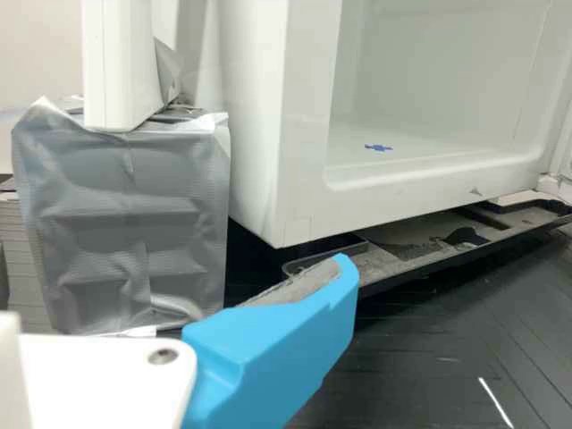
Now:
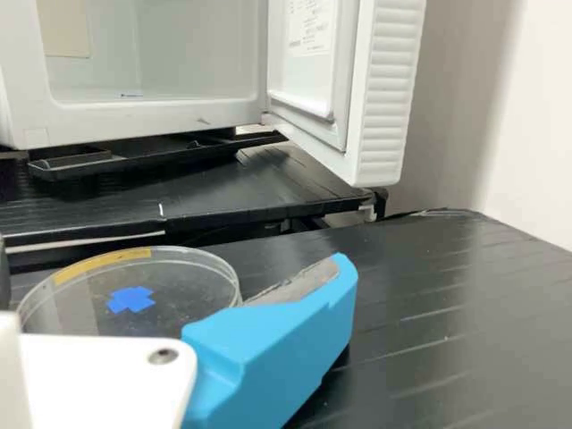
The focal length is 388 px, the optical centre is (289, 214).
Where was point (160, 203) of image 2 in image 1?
[479, 371]
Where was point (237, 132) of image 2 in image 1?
[504, 202]
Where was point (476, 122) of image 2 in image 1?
out of view
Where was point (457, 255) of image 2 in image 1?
out of view
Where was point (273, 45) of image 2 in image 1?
out of view
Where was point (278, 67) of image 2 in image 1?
out of view
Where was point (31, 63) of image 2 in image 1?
[313, 131]
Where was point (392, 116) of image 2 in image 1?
out of view
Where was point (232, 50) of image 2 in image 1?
[512, 85]
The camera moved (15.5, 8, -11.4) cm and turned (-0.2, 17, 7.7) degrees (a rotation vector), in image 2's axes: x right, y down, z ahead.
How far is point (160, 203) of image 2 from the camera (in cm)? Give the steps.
Match in image 1: (479, 371)
Lens distortion: small
Corrected for the turn = (479, 371) rotated by (0.2, -17, -7.7) degrees = (368, 337)
Parallax in x = 368 − 160 = 208 px
Pixels from centre = 368 − 289 = 79 px
Depth = (focal length × move right − pixels from centre × move ahead) ÷ parallax = (388 × 15.5 − 79 × (-11.4)) ÷ 208 = (6014 − (-900.6)) ÷ 208 = 6914.6 ÷ 208 = 33.2 cm
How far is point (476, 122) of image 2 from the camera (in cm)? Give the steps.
Match in image 1: out of view, so can't triangulate
Depth by eye ≈ 31.4 cm
